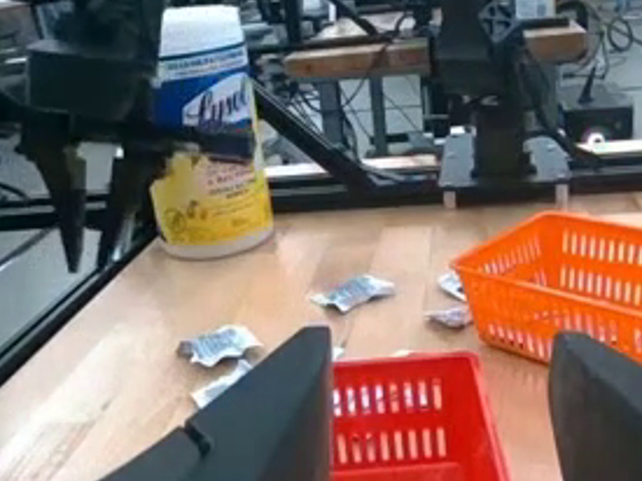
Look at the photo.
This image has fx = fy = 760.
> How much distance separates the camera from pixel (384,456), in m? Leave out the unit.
0.395
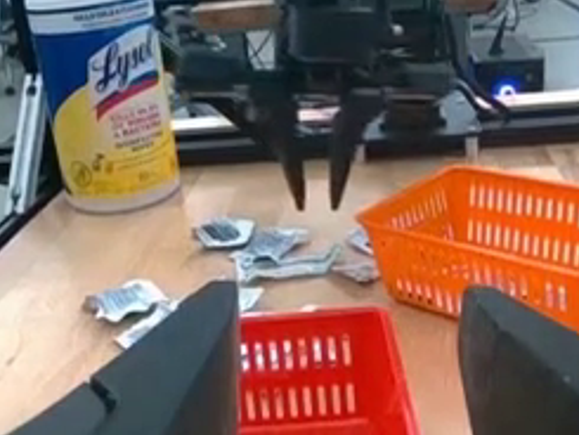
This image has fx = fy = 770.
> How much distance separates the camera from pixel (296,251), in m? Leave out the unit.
0.627
